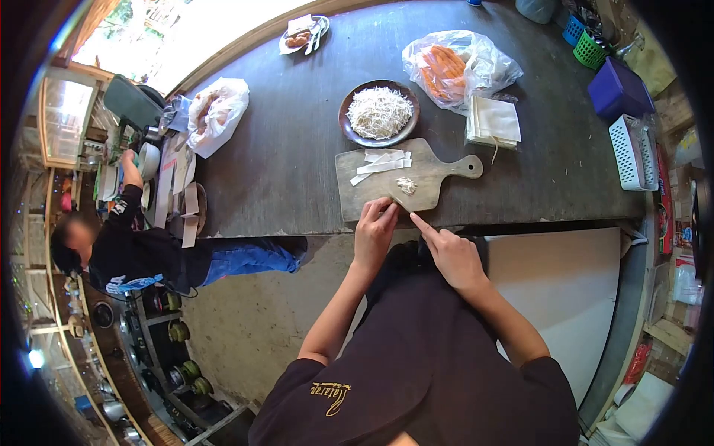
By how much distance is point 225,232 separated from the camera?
639 mm

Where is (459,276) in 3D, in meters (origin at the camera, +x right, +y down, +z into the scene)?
(0.163, 0.079, 0.349)

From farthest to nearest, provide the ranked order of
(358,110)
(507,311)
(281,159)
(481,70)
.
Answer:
(281,159) → (358,110) → (481,70) → (507,311)

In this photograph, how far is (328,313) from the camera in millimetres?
432

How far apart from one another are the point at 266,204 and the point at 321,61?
46.1cm

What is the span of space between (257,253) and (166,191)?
2.074 ft

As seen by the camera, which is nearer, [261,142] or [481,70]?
[481,70]

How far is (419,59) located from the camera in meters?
0.420

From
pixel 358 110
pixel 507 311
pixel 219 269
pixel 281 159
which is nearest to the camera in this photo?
pixel 507 311

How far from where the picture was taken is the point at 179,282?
748mm

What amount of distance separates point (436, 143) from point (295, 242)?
132.1cm

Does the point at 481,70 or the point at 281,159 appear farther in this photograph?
the point at 281,159

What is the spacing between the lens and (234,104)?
0.533 m

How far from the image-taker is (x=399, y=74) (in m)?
0.482

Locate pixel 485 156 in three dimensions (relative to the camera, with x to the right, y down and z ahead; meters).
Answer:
(0.272, -0.157, 0.429)

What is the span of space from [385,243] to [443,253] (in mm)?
120

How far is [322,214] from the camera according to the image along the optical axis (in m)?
0.539

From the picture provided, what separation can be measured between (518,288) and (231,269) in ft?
3.992

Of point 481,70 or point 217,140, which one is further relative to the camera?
point 217,140

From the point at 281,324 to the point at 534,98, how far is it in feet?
6.711

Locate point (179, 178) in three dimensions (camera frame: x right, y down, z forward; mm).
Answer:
(-768, -215, 725)

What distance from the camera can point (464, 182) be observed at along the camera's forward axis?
44.2 cm

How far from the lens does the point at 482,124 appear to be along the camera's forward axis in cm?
39.2
